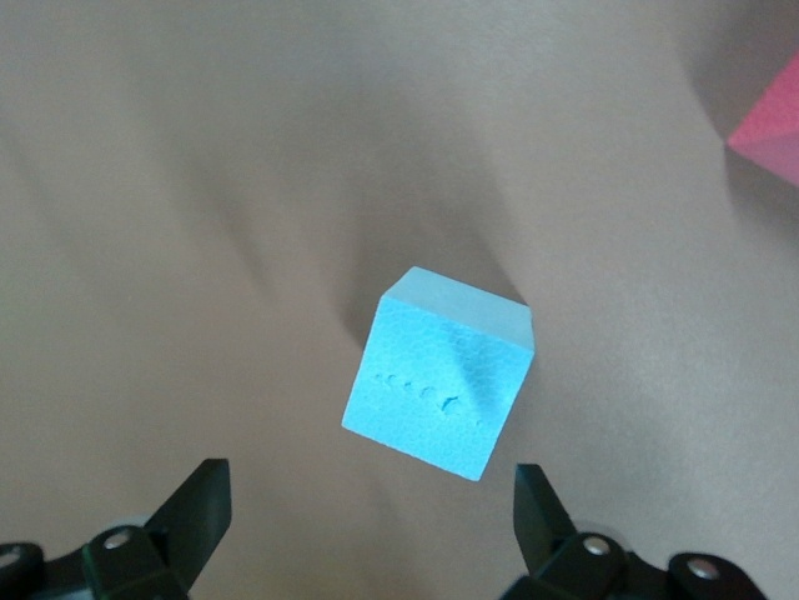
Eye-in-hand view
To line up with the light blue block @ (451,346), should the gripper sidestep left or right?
Right.

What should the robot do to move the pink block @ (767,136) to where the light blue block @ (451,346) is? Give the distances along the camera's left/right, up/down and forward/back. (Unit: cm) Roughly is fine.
11 centimeters left, then 7 centimeters down, then 1 centimeter forward.

